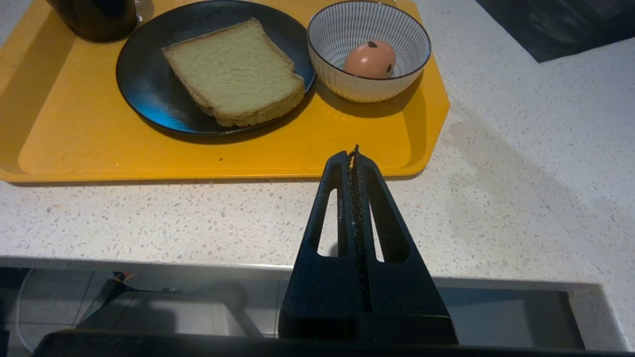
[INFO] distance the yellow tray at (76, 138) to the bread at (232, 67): 16.0 cm
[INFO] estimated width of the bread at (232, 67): 10.1 cm
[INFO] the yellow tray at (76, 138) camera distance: 29.6 cm
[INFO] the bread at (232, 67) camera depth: 31.0 cm
